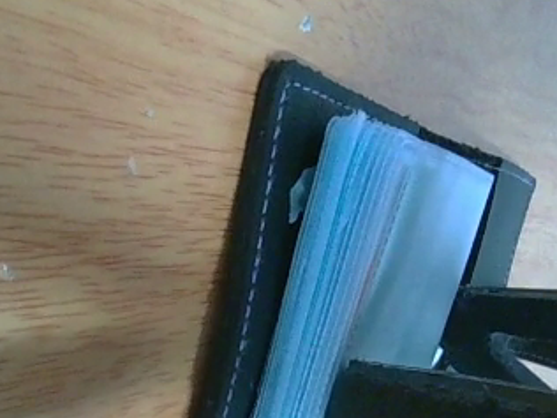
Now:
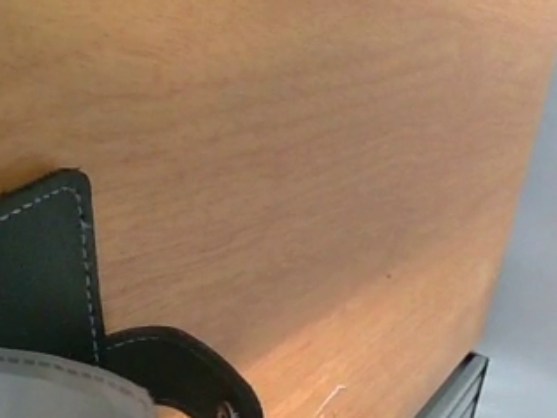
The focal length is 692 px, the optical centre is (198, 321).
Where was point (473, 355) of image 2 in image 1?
out of view
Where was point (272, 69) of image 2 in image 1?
out of view
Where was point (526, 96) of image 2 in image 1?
out of view
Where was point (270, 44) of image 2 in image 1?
out of view
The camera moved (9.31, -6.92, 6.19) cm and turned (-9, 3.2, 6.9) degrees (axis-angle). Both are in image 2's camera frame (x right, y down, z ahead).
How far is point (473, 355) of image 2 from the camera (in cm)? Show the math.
In image 1: out of view, so can't triangulate
Estimated depth ≈ 67.3 cm
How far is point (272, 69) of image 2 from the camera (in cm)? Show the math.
In image 1: out of view, so can't triangulate
Estimated depth ≈ 18.3 cm
